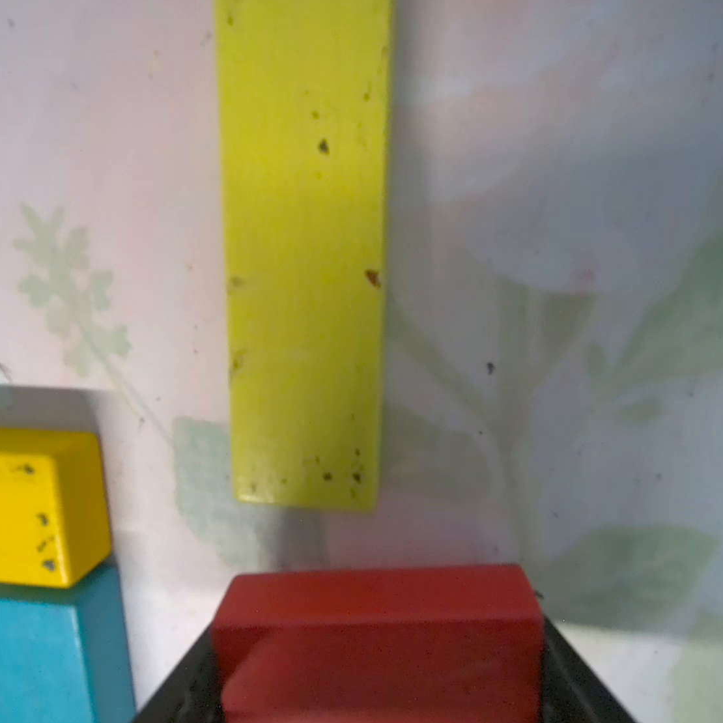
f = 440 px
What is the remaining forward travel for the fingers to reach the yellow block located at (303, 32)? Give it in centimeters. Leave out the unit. 2.3
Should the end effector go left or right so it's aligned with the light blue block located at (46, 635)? left
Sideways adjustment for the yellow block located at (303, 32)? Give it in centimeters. 1.0 to the left
